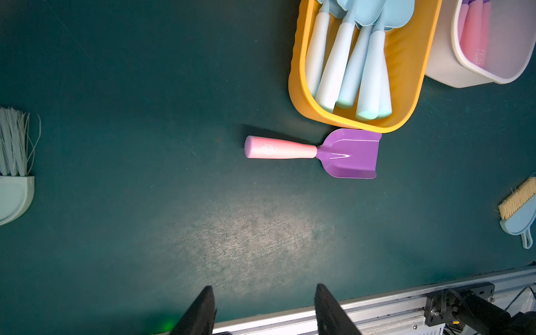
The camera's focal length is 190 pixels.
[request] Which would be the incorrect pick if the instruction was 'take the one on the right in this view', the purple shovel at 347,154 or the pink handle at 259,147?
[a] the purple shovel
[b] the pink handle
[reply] [b]
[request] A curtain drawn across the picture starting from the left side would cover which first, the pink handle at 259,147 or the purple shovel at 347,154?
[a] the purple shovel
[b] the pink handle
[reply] [b]
